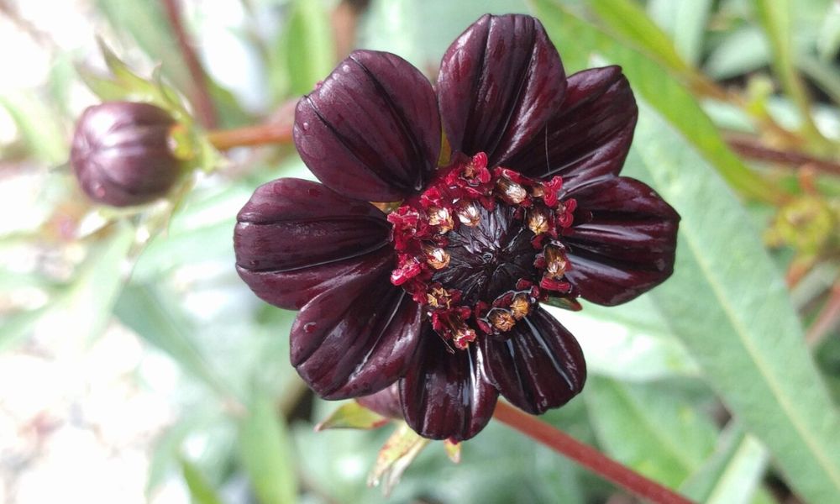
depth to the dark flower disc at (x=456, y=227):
120 millimeters.
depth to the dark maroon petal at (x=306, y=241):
113 millimeters.
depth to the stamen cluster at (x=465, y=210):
119 millimeters.
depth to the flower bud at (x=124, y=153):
143 millimeters.
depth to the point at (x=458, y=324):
117 millimeters.
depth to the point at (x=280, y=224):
111 millimeters.
